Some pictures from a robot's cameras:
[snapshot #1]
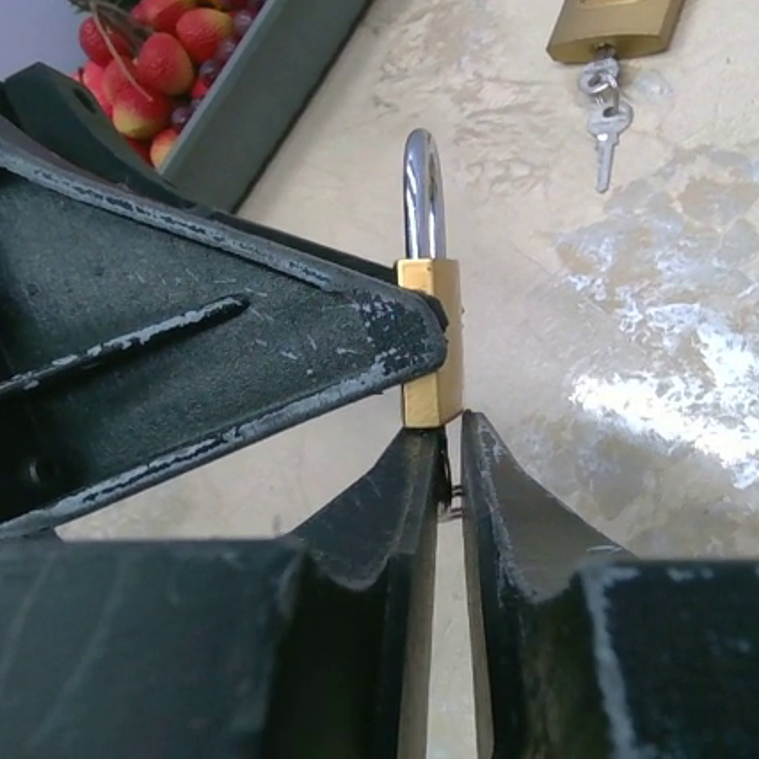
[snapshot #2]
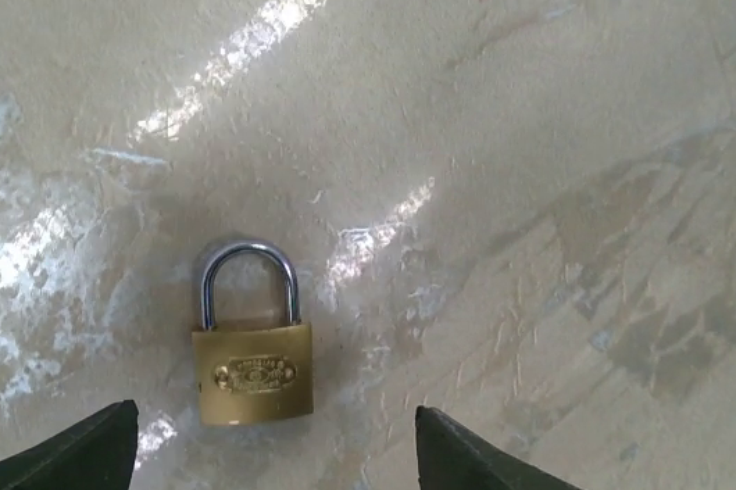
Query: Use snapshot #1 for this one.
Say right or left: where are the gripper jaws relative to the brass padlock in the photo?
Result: Left.
